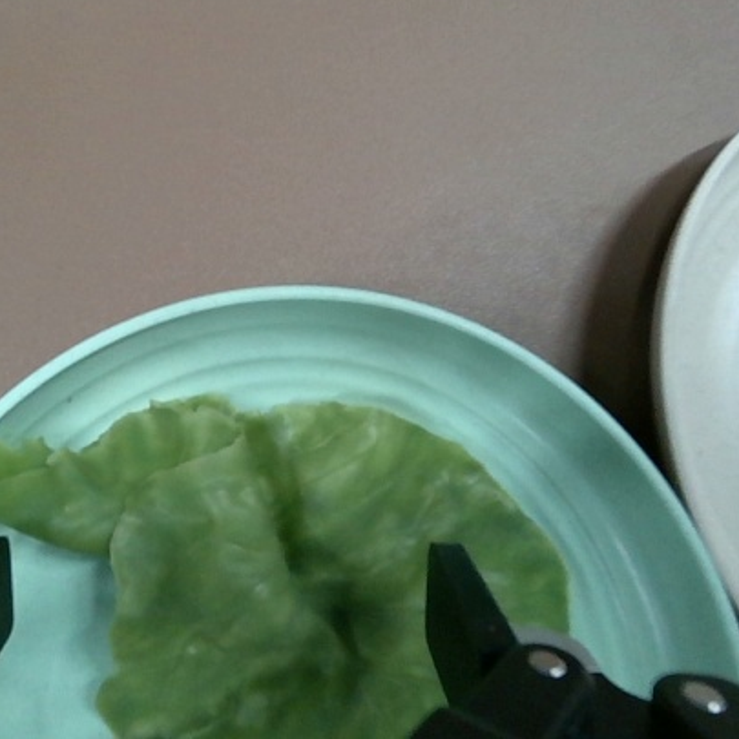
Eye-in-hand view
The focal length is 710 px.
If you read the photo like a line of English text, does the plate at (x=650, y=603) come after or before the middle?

after

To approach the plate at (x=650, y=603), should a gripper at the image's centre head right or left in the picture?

right

